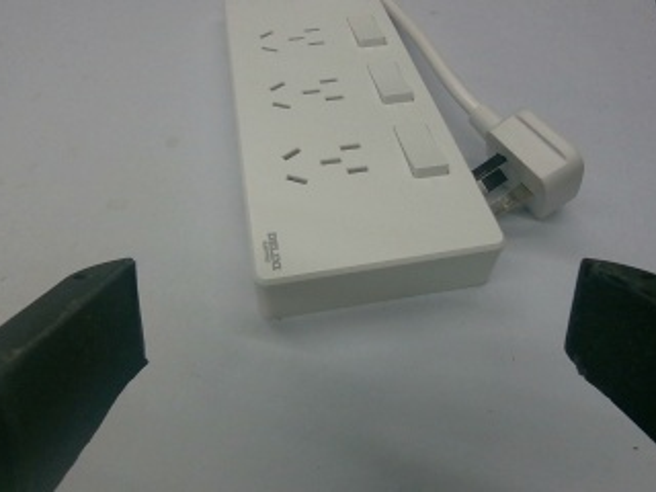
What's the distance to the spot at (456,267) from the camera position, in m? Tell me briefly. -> Maybe 0.156 m.
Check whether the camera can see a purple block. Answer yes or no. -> no
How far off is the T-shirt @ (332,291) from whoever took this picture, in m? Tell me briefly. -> I can't tell, because I don't see any T-shirt.
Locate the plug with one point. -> (531,162)
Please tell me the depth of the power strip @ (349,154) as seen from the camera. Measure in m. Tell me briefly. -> I'd estimate 0.174 m.
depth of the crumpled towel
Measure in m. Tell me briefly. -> This image doesn't seem to have a crumpled towel in it.
